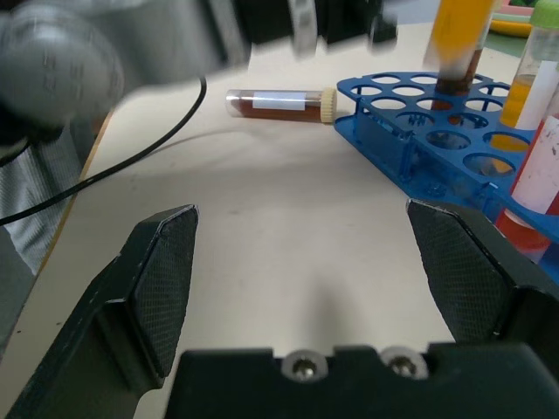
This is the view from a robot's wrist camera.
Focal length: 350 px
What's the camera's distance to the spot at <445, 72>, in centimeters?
26.5 cm
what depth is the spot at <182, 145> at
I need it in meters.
0.314 m
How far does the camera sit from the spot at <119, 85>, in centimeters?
16.5 cm
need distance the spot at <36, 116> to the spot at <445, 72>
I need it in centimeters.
27.4 cm
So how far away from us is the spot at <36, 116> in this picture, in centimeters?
16.8 cm
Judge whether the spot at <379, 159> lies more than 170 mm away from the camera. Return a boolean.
true
